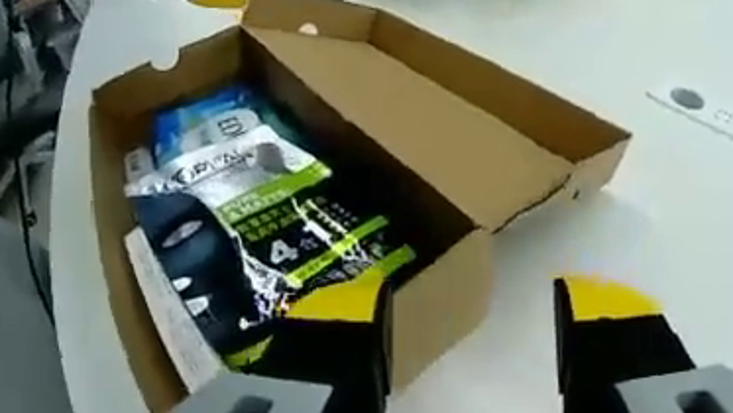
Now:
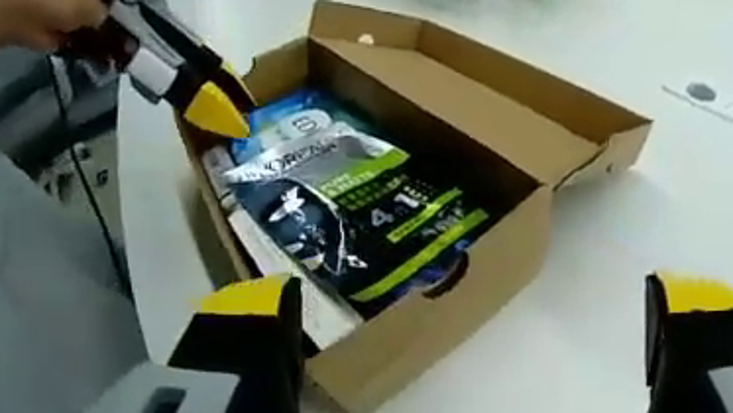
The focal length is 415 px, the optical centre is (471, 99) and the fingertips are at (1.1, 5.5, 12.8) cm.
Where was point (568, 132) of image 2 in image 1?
[532, 143]
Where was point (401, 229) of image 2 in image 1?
[305, 269]
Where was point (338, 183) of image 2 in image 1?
[243, 204]
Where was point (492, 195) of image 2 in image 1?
[422, 230]
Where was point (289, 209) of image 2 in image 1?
[184, 233]
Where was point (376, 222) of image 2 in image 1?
[276, 258]
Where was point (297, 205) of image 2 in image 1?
[193, 229]
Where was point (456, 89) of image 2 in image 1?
[402, 90]
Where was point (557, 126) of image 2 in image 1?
[518, 136]
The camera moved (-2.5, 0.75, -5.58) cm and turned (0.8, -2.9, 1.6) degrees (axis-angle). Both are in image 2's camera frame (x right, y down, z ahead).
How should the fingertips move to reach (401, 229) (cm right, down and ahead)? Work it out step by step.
In image 1: (305, 269)
Lens distortion: too large to triangulate
Depth: about 22.4 cm
Right of the camera: about -3.9 cm
Down from the camera: about 7.3 cm
Offset = (right, down, depth) - fingertips = (-3.9, 7.3, 22.4) - (1.1, 5.5, 12.8) = (-5.0, 1.8, 9.6) cm
Between the fingers? no
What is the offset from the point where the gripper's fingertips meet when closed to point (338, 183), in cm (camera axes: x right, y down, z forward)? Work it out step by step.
In image 1: (243, 204)
Lens distortion: too large to triangulate
Depth: about 25.5 cm
Right of the camera: about -8.6 cm
Down from the camera: about 5.5 cm
Offset = (right, down, depth) - fingertips = (-8.6, 5.5, 25.5) - (1.1, 5.5, 12.8) = (-9.7, 0.0, 12.7) cm
Between the fingers? no
